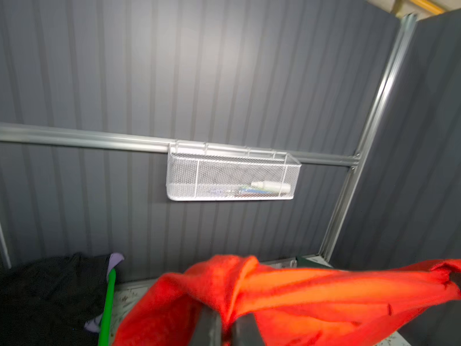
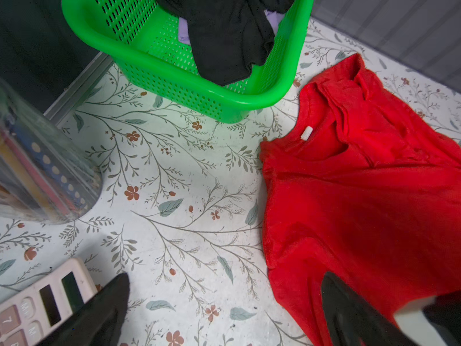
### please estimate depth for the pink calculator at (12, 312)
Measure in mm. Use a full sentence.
Along the camera's viewing axis, the pink calculator at (12, 312) is 169 mm out.

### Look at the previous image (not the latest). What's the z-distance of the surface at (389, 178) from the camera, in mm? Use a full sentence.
Looking through the camera, the surface at (389, 178) is about 745 mm away.

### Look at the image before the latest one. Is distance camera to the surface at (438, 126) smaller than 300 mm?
no

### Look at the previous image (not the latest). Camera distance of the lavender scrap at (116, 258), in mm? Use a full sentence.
Relative to the camera, the lavender scrap at (116, 258) sits at a depth of 574 mm.

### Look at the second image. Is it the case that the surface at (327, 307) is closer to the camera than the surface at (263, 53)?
yes

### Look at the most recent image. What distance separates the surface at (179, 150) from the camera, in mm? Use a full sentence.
The estimated depth of the surface at (179, 150) from the camera is 273 mm.

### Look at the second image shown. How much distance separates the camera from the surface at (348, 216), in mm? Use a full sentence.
The distance between the lens and the surface at (348, 216) is 288 mm.

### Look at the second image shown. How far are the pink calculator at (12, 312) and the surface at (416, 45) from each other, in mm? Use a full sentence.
Going straight from the pink calculator at (12, 312) to the surface at (416, 45) covers 759 mm.

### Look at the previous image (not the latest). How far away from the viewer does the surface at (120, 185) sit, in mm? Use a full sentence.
The surface at (120, 185) is at a depth of 549 mm.

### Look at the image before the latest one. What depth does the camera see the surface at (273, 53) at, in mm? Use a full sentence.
The estimated depth of the surface at (273, 53) from the camera is 574 mm.

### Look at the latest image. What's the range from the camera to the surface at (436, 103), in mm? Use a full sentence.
The depth of the surface at (436, 103) is 418 mm.

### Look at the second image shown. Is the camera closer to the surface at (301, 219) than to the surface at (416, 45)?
yes

